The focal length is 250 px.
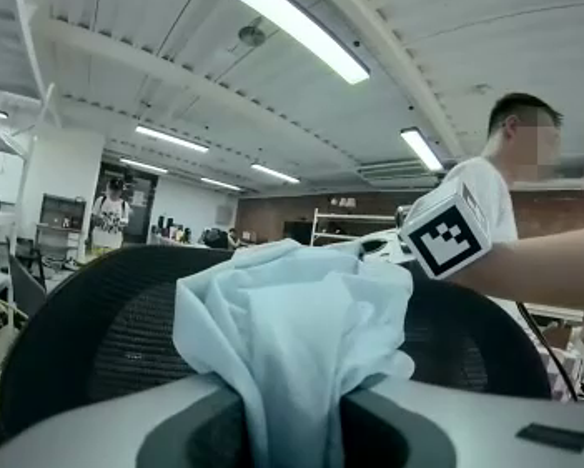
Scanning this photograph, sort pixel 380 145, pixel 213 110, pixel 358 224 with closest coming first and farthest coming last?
pixel 213 110
pixel 380 145
pixel 358 224

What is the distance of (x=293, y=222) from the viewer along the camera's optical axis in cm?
528.7

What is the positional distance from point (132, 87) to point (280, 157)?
290.5cm

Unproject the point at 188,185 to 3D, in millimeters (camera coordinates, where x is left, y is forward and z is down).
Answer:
(2538, 5846, -1191)

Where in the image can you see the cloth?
(296, 342)

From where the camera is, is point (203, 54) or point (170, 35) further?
point (203, 54)

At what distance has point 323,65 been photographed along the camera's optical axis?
7.247 ft

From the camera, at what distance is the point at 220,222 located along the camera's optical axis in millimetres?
6422

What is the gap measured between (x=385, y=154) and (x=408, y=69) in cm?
241.7

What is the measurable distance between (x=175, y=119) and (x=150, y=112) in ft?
1.467

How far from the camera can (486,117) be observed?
2.384 meters

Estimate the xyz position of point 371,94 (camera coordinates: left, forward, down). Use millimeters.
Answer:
(-903, 2538, -1567)

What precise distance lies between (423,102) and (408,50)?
61.6 cm

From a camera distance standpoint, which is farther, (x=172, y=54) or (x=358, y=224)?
(x=358, y=224)

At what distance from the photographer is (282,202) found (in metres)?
5.580

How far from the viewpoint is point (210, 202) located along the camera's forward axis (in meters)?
6.152

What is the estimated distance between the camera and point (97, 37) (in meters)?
1.723

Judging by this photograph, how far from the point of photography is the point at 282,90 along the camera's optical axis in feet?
9.093
